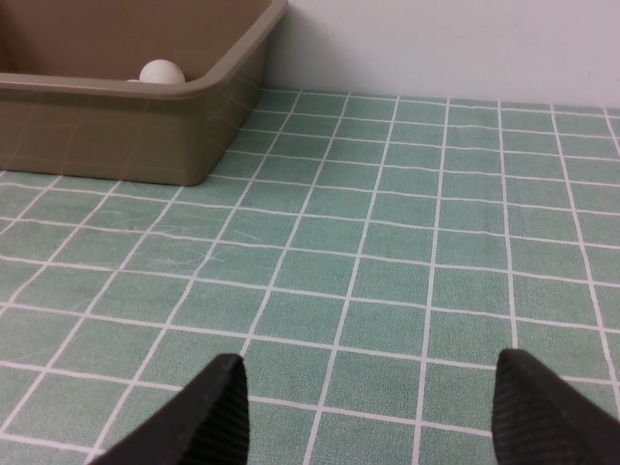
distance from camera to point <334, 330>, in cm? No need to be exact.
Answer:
Roughly 33 centimeters from the viewpoint.
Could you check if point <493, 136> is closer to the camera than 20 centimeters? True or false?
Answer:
false
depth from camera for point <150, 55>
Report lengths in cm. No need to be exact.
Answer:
The depth is 58 centimeters.
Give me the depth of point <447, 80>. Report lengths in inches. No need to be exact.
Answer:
About 22 inches.
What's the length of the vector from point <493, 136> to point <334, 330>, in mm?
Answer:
I'd say 270 millimeters.
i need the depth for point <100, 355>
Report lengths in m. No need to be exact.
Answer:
The depth is 0.32 meters.
